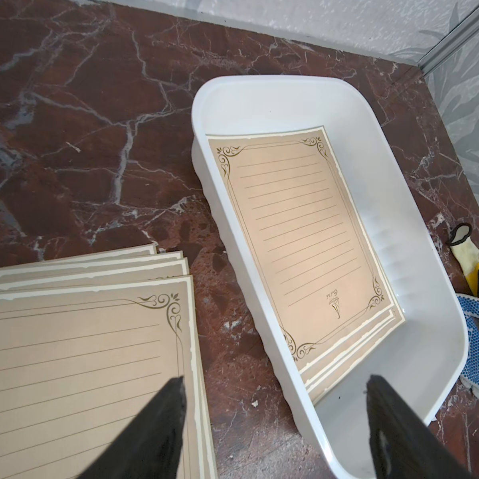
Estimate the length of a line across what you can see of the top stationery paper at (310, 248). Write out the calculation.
Physical size ≈ 25.1 cm
Edges: (266, 135), (346, 337)
Apparent size = √((346 - 266)² + (337 - 135)²) = 217 px
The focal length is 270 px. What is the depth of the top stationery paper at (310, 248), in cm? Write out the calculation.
Distance = focal length · physical size / apparent size = 270 · 25.1 / 217 = 31.2 cm
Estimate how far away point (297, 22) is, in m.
0.448
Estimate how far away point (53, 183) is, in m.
0.219
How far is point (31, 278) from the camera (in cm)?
19.6
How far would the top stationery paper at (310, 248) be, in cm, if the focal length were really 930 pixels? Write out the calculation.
Distance = focal length · physical size / apparent size = 930 · 25.1 / 217 = 107.6 cm
